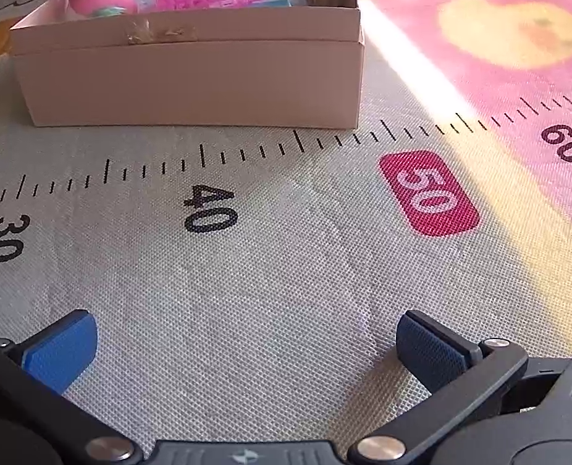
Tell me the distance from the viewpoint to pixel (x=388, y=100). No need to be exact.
26 cm.
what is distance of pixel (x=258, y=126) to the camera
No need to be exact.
24 cm.
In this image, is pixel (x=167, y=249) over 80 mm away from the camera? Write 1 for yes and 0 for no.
1
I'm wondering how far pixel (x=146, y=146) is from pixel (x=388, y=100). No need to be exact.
14 cm.
